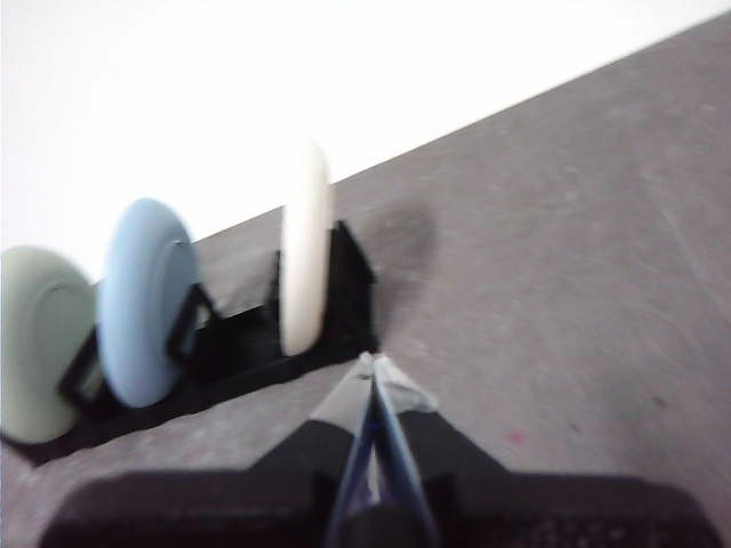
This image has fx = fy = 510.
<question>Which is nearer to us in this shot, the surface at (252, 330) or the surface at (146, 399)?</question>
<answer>the surface at (146, 399)</answer>
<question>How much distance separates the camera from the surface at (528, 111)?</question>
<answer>0.695 m</answer>
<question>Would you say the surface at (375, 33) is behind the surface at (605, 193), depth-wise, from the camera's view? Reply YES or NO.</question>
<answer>YES</answer>
